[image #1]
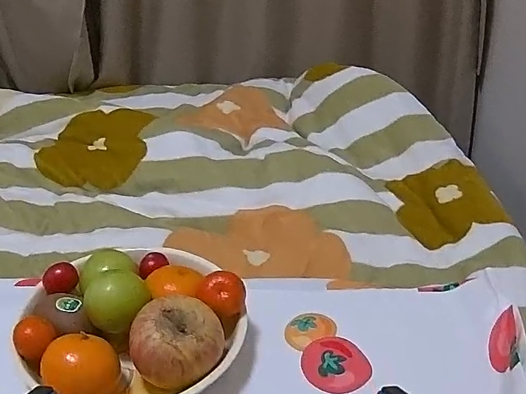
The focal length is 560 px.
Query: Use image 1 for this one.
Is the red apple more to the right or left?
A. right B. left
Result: B.
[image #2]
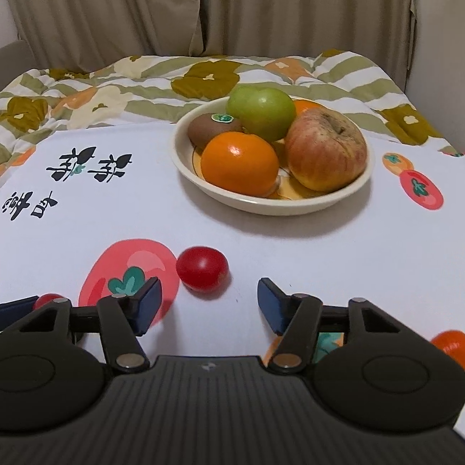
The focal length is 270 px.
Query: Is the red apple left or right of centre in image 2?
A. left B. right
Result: B.
